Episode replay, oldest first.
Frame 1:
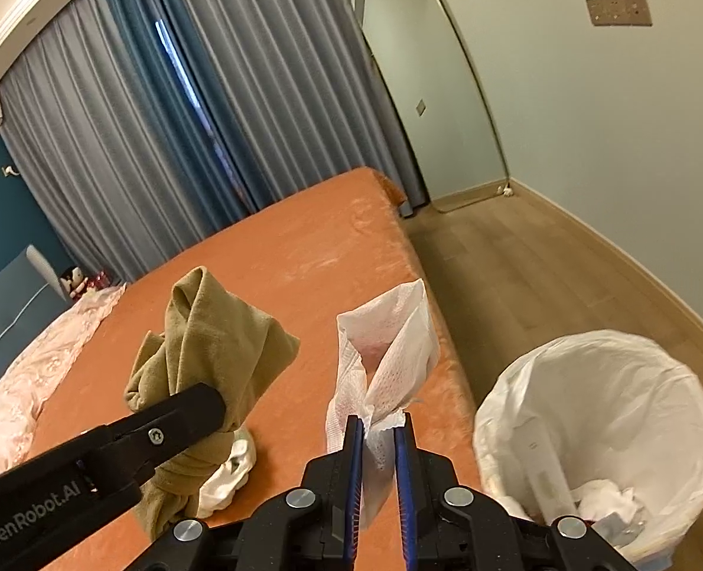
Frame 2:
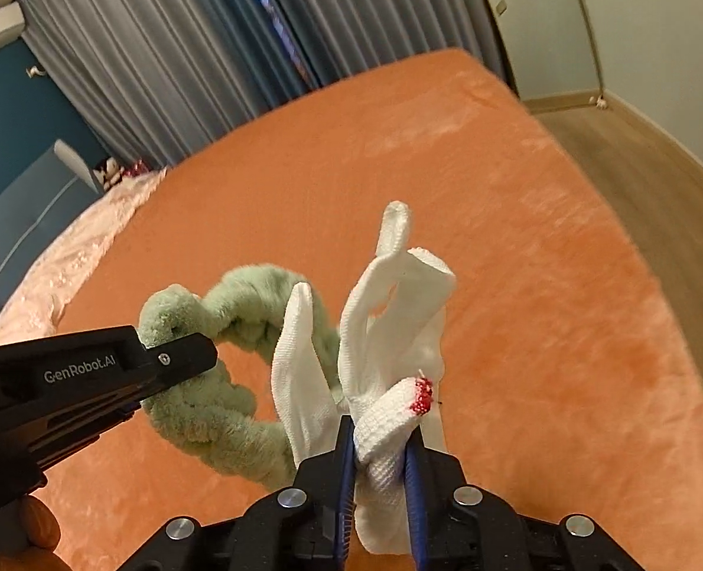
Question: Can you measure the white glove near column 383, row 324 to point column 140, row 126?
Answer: 239.5 cm

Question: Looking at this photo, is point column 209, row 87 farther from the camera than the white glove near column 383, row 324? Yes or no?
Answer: yes

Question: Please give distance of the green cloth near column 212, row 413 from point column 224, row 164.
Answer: 108.3 cm

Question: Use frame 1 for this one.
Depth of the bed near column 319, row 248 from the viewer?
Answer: 93.7 cm

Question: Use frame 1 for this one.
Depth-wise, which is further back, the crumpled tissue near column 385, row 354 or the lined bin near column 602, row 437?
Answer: the lined bin

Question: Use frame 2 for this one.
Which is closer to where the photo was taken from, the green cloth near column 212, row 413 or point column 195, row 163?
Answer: the green cloth near column 212, row 413

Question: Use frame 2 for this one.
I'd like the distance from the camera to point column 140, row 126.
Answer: 183.9 cm

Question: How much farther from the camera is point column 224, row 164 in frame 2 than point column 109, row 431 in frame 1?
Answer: 100.1 cm

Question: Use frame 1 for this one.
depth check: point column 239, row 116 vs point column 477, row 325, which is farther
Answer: point column 239, row 116

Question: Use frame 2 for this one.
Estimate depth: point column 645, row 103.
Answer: 105.4 cm

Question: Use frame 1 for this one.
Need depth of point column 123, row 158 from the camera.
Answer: 183.1 cm

